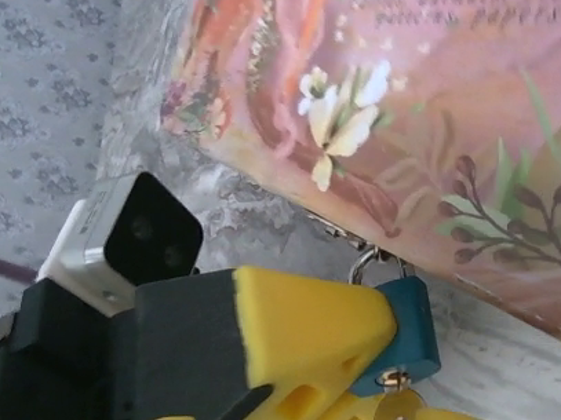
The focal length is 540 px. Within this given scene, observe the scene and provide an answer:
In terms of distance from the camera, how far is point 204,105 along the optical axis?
0.651ft

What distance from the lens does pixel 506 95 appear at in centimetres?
9.2

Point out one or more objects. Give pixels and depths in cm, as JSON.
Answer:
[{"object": "small blue padlock", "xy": [411, 325], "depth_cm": 12.4}, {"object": "ringed key", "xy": [394, 413], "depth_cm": 12.9}]

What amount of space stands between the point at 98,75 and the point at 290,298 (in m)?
0.678

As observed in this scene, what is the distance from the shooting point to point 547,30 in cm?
8.8

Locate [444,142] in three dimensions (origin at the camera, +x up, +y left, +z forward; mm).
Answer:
(13, -31, 102)

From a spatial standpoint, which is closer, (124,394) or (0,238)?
(124,394)

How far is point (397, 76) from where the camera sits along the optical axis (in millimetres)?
117

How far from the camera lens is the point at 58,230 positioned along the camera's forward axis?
671 mm

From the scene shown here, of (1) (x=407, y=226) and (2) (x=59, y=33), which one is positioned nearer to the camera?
(1) (x=407, y=226)

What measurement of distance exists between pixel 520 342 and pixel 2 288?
1.999ft

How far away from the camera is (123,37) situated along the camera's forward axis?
648 millimetres

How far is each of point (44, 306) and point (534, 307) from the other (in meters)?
0.118

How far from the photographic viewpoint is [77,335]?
0.144m

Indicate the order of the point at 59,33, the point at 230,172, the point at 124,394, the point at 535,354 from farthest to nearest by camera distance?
the point at 59,33 → the point at 230,172 → the point at 535,354 → the point at 124,394

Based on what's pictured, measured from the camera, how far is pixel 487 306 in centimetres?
18.3

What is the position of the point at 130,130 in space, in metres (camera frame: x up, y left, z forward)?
(0.082, 0.154, 0.563)

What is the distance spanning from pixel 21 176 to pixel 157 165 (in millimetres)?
272
